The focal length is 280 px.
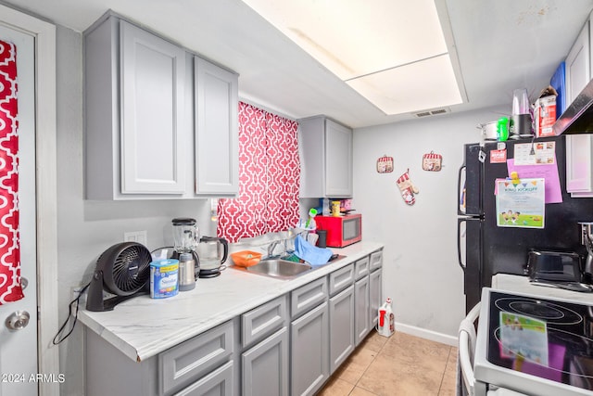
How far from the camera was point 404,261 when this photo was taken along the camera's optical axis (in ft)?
9.59

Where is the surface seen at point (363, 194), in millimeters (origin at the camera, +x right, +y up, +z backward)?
(766, 42, -3184)

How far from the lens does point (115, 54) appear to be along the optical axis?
1.23 m

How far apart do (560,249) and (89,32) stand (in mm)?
2698

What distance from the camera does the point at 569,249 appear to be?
1532 millimetres

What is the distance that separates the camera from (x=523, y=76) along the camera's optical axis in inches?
72.2

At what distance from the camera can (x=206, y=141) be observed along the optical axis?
1.61 m

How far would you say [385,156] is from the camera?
304 centimetres

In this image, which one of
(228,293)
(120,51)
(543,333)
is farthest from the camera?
(228,293)

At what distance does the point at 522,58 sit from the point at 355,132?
176 centimetres

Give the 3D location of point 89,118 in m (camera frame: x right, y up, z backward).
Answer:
(-1.01, 0.39, -1.36)

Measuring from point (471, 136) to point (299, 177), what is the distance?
1.65m

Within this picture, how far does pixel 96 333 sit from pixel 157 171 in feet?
2.48

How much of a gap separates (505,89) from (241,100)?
1.98 m

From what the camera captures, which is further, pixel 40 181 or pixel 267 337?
pixel 267 337

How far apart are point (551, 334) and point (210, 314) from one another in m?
1.27

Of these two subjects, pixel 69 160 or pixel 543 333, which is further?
pixel 69 160

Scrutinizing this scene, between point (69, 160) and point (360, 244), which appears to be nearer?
point (69, 160)

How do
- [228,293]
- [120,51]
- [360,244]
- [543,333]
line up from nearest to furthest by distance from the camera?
1. [543,333]
2. [120,51]
3. [228,293]
4. [360,244]

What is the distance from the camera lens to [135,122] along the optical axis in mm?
1284

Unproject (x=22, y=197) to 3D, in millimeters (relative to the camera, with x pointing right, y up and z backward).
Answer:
(-1174, 4, -1196)

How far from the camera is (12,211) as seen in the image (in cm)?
116

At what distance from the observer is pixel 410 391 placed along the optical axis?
204 centimetres
